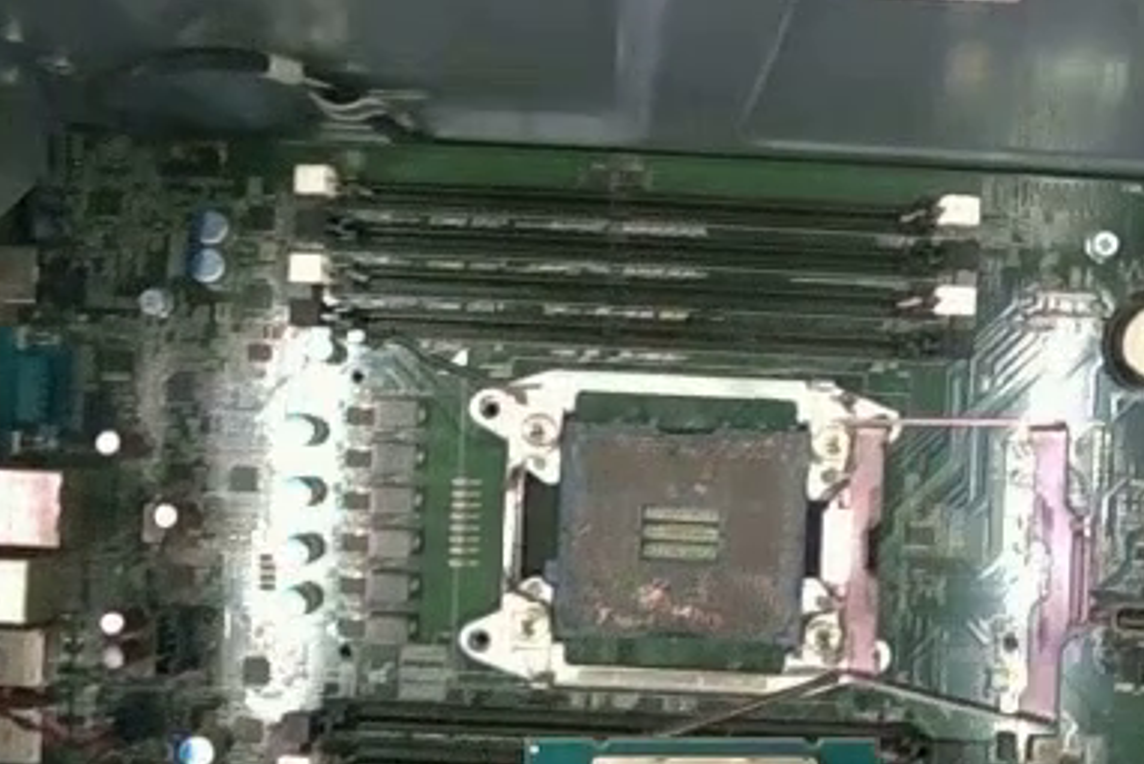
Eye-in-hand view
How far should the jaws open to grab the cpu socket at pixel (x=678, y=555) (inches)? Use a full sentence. The span of the cpu socket at pixel (x=678, y=555) from edge to edge is 3.4 inches.
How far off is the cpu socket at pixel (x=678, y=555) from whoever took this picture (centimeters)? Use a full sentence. The estimated depth of the cpu socket at pixel (x=678, y=555) from the camera is 28.6 centimeters.
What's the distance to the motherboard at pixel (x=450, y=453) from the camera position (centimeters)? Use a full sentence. Looking through the camera, the motherboard at pixel (x=450, y=453) is about 28.8 centimeters away.
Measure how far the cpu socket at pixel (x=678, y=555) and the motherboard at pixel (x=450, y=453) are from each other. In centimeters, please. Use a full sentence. Between the cpu socket at pixel (x=678, y=555) and the motherboard at pixel (x=450, y=453), the distance is 6.0 centimeters.
